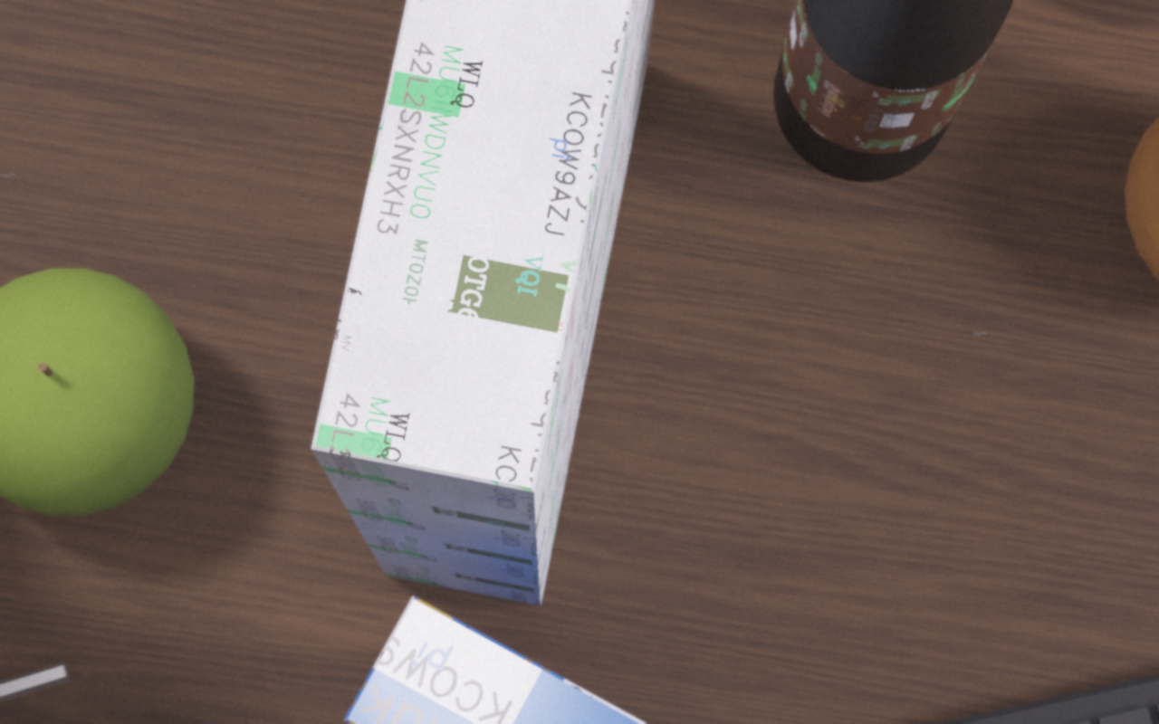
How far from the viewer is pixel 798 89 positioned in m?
0.90

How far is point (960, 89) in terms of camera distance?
864 mm

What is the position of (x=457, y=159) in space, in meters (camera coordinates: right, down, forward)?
(-0.028, -0.046, 0.656)

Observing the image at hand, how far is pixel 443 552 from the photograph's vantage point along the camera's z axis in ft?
2.69

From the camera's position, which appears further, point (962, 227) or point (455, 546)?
point (962, 227)

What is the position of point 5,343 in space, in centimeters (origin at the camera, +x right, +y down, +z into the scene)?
(-17.4, -0.6, 87.2)

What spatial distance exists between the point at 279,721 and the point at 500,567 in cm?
13.0

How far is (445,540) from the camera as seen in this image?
786mm

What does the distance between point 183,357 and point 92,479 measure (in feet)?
0.16

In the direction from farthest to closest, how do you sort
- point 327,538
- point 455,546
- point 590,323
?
point 327,538 > point 590,323 > point 455,546

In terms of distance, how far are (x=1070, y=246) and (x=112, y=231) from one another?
1.040ft

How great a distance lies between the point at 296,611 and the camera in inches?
36.54

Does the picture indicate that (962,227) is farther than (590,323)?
Yes

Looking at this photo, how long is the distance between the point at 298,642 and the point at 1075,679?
25.1 centimetres

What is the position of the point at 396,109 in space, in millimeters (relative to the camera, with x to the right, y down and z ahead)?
(-42, -58, 658)

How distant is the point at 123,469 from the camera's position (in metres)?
0.88

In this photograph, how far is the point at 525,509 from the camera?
680 mm

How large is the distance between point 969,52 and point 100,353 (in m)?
0.28

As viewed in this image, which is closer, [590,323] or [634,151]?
[590,323]

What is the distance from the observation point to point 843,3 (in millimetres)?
809

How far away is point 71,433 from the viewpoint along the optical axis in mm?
869

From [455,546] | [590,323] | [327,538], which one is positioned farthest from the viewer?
[327,538]

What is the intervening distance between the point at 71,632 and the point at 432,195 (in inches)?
12.86
